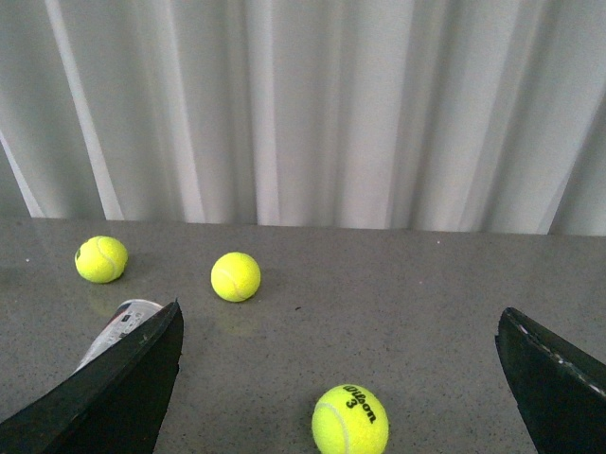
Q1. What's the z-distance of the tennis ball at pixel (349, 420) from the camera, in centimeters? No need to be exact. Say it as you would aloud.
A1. thirty-one centimetres

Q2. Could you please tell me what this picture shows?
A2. The picture shows three yellow-green tennis balls and a silvery can-like object on a dark grey surface, with a pale curtain behind and black gripper fingers at the edges.

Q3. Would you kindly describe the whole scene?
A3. Three yellow-green tennis balls rest on a dark grey, speckled surface, and the nearest one has black "Wilson 3" lettering. A silvery, can-like cylinder lies on the left, partly hidden by one of the two black gripper fingers that reach in from the lower corners. A light grey, pleated curtain hangs across the background.

